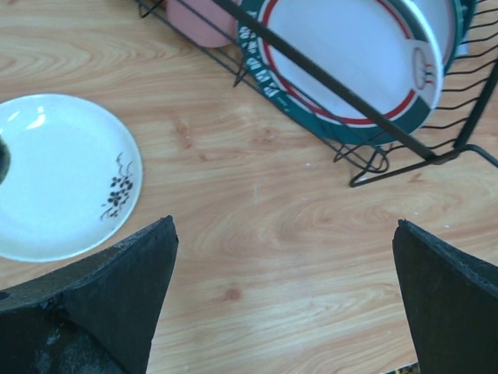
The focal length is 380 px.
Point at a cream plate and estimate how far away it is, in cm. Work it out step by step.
Location: (43, 168)
Endpoints: (42, 94), (42, 260)
Size in pixels = 260 − 94 = 166 px
Real size ≈ 15.0 cm
Distance = focal length × real size ÷ size in pixels = 380 × 15.0 ÷ 166 = 34.3 cm
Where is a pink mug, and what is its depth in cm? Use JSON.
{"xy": [200, 35], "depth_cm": 37.7}
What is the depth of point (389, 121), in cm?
28.9
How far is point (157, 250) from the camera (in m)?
0.13
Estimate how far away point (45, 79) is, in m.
0.36
